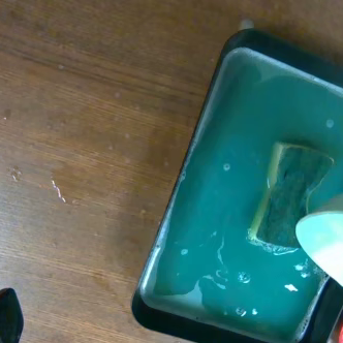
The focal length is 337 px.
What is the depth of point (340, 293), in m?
0.332
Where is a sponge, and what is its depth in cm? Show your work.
Location: (289, 196)
Endpoints: (277, 244), (305, 146)
Size in the image = √((305 − 277)² + (244 − 146)²) = 102 px
Actual size ≈ 9.5 cm
Distance from the camera = focal length × actual size / size in the image = 337 × 9.5 / 102 = 31.4 cm
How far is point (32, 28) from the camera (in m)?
0.293
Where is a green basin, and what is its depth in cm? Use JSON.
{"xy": [198, 177], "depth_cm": 31.6}
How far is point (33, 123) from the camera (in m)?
0.304
